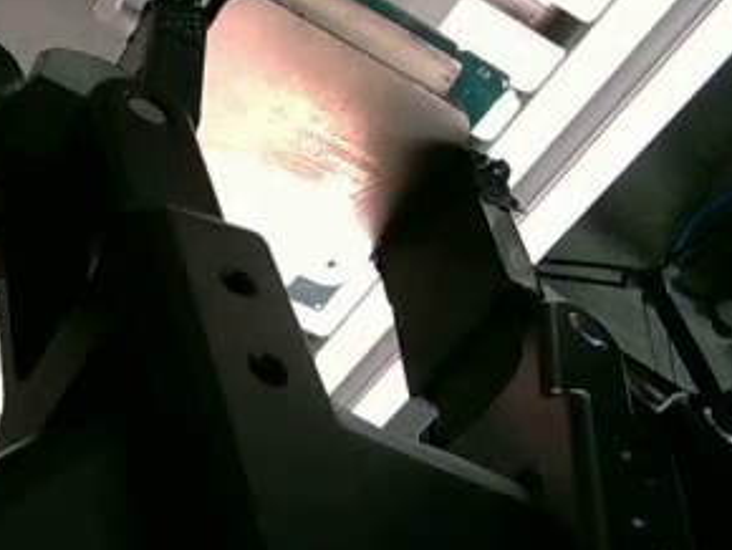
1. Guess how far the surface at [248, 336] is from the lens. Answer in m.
0.081 metres
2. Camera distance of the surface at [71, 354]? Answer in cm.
9.1 centimetres
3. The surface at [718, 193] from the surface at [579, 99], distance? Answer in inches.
44.8 inches
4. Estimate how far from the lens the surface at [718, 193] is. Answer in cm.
133.2 centimetres
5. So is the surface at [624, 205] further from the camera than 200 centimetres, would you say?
no
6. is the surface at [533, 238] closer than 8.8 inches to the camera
no
